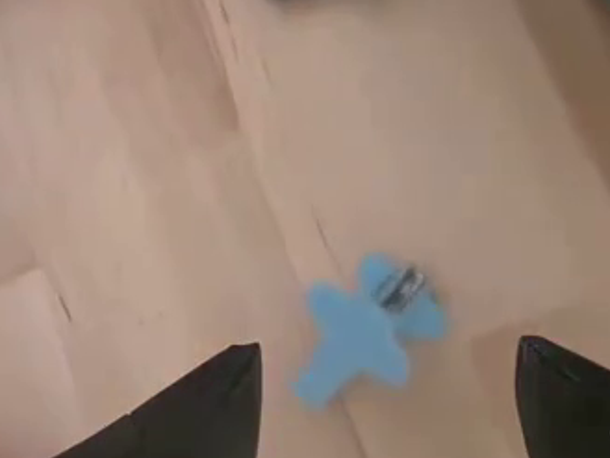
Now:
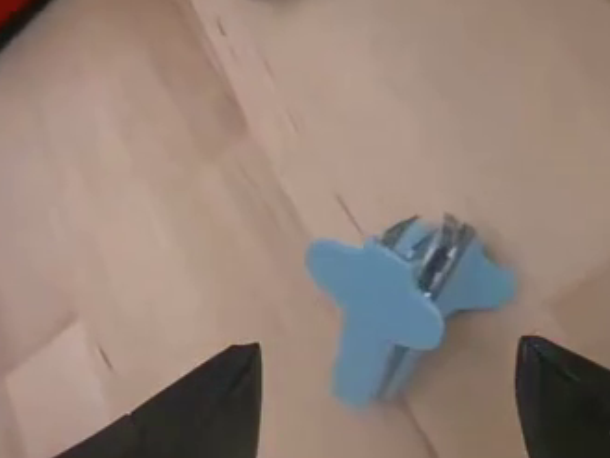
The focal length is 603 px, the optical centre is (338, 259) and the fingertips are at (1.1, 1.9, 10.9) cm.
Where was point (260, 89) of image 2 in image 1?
[255, 90]
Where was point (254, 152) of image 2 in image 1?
[243, 151]
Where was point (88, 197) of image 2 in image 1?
[59, 146]
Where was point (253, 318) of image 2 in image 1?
[225, 307]
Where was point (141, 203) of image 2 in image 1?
[120, 168]
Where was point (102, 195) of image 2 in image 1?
[77, 149]
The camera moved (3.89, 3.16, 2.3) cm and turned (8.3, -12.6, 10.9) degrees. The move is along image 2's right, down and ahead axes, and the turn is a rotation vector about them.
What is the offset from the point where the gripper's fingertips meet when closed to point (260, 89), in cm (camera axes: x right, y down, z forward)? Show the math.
Same point in image 1: (255, 90)
Lens distortion: small
Corrected for the turn = (255, 90) rotated by (-8.3, 12.6, -10.9) degrees = (367, 188)
Disparity in x = 367 - 260 = 107 px
Pixels from centre = 367 - 338 = 29 px
Depth = (focal length * move right - pixels from centre * move ahead) / disparity = (603 * 3.89 - 29 * 2.3) / 107 = (2345.67 - 66.7) / 107 = 2278.97 / 107 = 21.3 cm
Right of the camera = (x - centre x) * depth / focal length = (260 - 338) * 21.3 / 603 = -2.8 cm
Down from the camera = (y - centre y) * depth / focal length = (89 - 259) * 21.3 / 603 = -6.0 cm
Offset = (right, down, depth) - fingertips = (-2.8, -6.0, 21.3) - (1.1, 1.9, 10.9) = (-3.9, -7.9, 10.4) cm
Between the fingers? no
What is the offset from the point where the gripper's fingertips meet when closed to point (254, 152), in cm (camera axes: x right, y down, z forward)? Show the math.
Same point in image 1: (243, 151)
Lens distortion: small
Corrected for the turn = (243, 151) rotated by (-8.3, 12.6, -10.9) degrees = (366, 247)
Disparity in x = 366 - 254 = 112 px
Pixels from centre = 366 - 338 = 28 px
Depth = (focal length * move right - pixels from centre * move ahead) / disparity = (603 * 3.89 - 28 * 2.3) / 112 = (2345.67 - 64.4) / 112 = 2281.27 / 112 = 20.4 cm
Right of the camera = (x - centre x) * depth / focal length = (254 - 338) * 20.4 / 603 = -2.8 cm
Down from the camera = (y - centre y) * depth / focal length = (152 - 259) * 20.4 / 603 = -3.6 cm
Offset = (right, down, depth) - fingertips = (-2.8, -3.6, 20.4) - (1.1, 1.9, 10.9) = (-3.9, -5.5, 9.5) cm
Between the fingers? no
